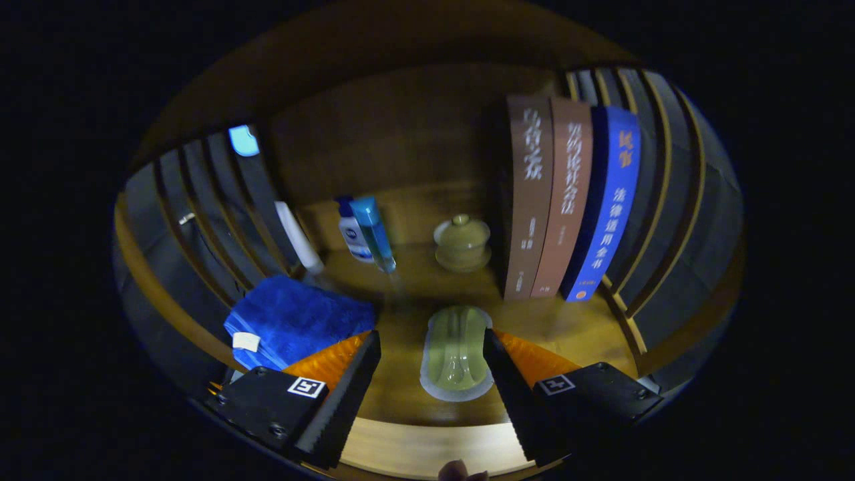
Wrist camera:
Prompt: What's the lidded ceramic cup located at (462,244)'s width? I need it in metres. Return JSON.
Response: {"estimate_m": 0.072}

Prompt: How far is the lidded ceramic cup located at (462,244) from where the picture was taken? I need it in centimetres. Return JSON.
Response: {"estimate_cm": 29.3}

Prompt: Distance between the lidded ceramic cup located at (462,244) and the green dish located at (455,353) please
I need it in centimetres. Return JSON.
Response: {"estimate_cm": 16.8}

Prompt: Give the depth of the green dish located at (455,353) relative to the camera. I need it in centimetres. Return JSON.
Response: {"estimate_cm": 16.6}

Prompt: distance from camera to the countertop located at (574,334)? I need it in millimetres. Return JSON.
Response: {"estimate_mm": 203}

